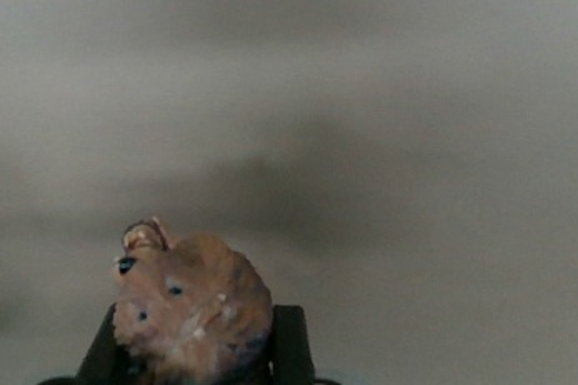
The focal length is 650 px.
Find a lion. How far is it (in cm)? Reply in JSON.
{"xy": [192, 330], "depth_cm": 13.1}
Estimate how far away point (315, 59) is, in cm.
26.4
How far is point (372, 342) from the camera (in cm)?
30.0
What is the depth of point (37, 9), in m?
0.263
